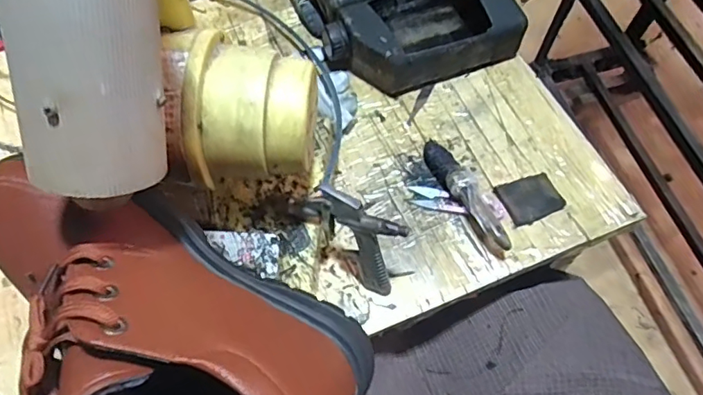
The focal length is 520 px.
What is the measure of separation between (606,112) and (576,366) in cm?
78.0

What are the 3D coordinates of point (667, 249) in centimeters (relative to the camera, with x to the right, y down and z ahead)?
(65.3, 10.7, 106.8)

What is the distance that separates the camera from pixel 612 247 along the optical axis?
1.059 metres

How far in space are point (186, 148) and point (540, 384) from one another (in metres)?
0.384

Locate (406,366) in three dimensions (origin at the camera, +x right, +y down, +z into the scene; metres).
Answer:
(0.062, 0.189, 0.579)

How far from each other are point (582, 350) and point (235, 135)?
0.381 metres

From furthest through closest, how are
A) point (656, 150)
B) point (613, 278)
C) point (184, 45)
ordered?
point (656, 150) > point (613, 278) > point (184, 45)

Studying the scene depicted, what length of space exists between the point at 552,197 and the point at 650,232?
0.719 metres

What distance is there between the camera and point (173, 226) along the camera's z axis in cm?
34.3

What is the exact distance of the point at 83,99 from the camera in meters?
0.220

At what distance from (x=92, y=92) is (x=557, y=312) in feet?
1.551

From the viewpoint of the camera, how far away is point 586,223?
21.22 inches

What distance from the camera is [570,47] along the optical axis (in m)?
1.330

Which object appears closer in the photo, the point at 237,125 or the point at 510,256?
the point at 237,125

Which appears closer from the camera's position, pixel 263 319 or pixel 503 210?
pixel 263 319

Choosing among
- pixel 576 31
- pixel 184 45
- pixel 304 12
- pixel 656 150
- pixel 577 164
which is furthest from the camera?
pixel 576 31

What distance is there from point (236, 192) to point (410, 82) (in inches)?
9.87

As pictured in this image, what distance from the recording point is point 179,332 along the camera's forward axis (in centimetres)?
25.0

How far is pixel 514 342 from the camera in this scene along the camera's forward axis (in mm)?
537

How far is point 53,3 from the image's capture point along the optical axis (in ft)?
0.671

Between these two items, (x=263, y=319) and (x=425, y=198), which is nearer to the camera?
(x=263, y=319)

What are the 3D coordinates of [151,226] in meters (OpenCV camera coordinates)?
(-0.128, 0.019, 0.330)

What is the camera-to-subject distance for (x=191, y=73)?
13.92 inches
